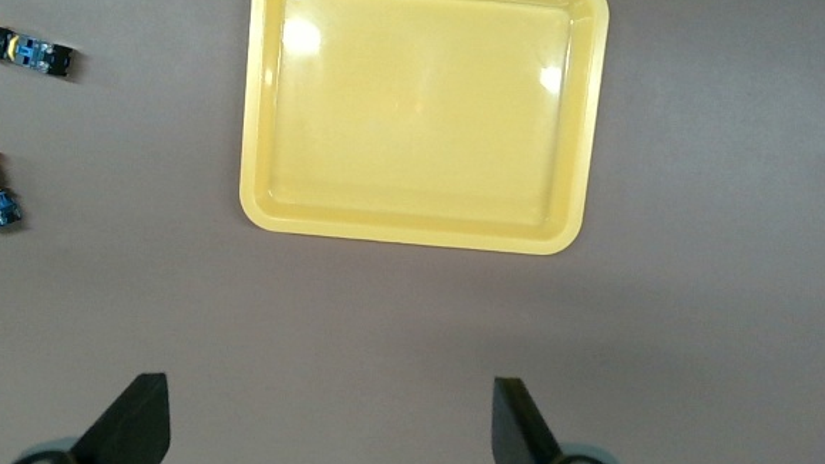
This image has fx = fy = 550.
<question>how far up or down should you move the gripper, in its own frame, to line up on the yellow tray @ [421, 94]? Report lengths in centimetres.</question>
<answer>Move 10.8 centimetres up.</answer>
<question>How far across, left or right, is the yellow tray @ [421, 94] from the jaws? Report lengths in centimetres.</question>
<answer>Should be 6.3 centimetres to the right.</answer>
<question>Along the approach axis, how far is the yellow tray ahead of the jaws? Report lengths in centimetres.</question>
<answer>40.0 centimetres along the approach axis.</answer>
